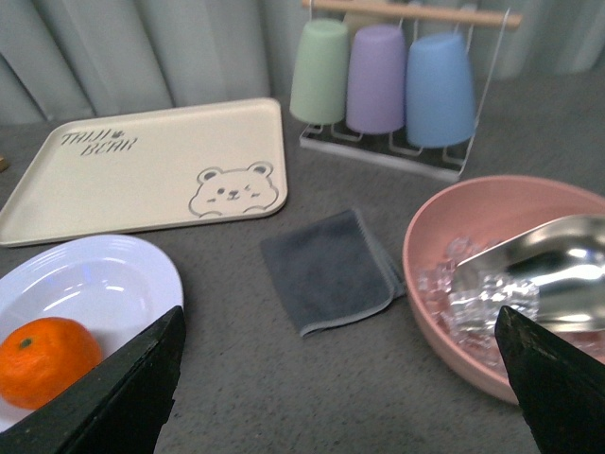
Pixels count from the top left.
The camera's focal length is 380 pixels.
How far away does the surface at 291,35 sit from the point where this was shot? No need to be exact.
61 cm
Quick one: depth of the surface at 178,55? No need to be exact.
61 cm
Find which of the surface at 305,81 and the surface at 488,224 lies farther from the camera.
The surface at 305,81
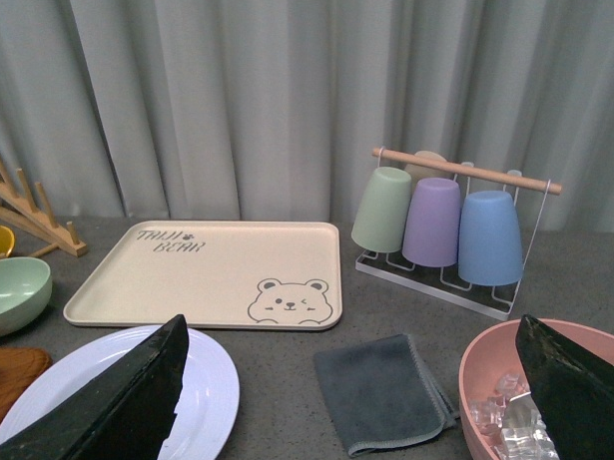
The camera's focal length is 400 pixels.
How far away does the surface at 314,52 sit from the point where this was shot? No need to be exact.
63 cm
Quick one: depth of the surface at 357,195? No need to be exact.
76 cm
Find which of the surface at 336,40 and the surface at 110,394 lies farther from the camera.
The surface at 336,40
